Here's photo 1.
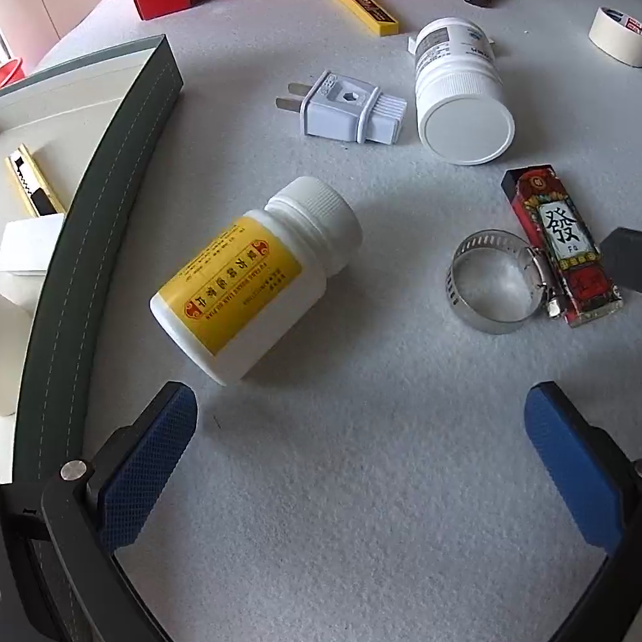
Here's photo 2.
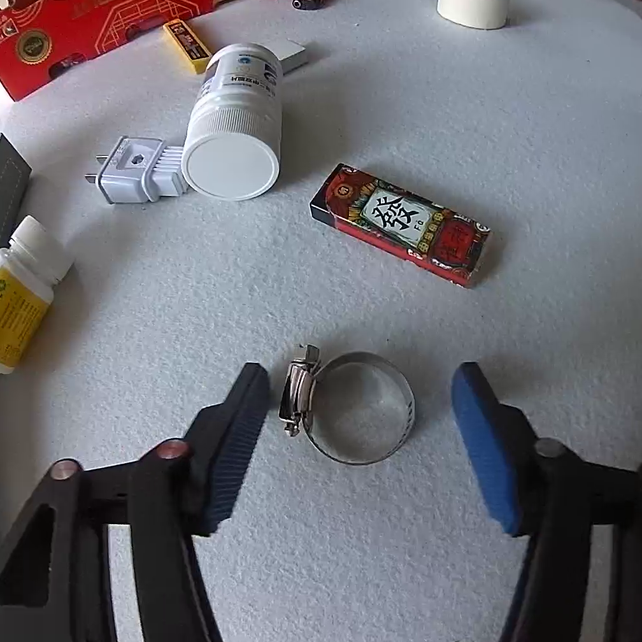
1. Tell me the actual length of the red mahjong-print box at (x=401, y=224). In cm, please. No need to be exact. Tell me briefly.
It comes to about 6 cm.
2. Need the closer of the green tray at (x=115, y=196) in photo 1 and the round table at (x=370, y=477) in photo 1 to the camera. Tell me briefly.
Pretty sure it's the round table.
